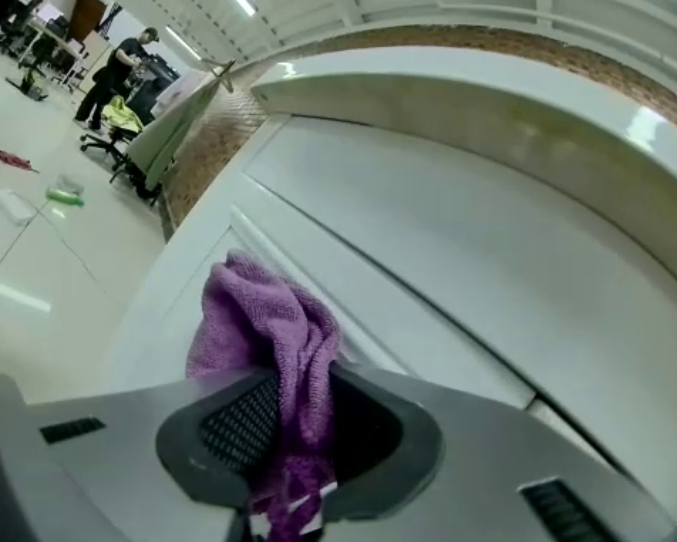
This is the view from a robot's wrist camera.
Need to know the nearer one: the spot at pixel (317, 134) or the spot at pixel (184, 224). -> The spot at pixel (317, 134).
Range to the spot at pixel (265, 212)? -> Roughly 16.3 centimeters.
distance camera the spot at pixel (485, 168) -> Roughly 10.4 centimeters.
how far away is the spot at pixel (388, 322) from the camera in this shot -> Roughly 10.2 centimeters.
How much distance separates the camera from the spot at pixel (336, 369)? -> Roughly 9.7 centimeters.
Quick check: how far is the spot at pixel (388, 322) from the spot at pixel (336, 369)? -> Roughly 3.3 centimeters.
how far away is the spot at pixel (408, 108) from the camera in this shot -> Roughly 11.2 centimeters.
I need the actual distance from the spot at pixel (485, 168) to the spot at pixel (184, 224), not the on-screen one. -> Roughly 30.1 centimeters.
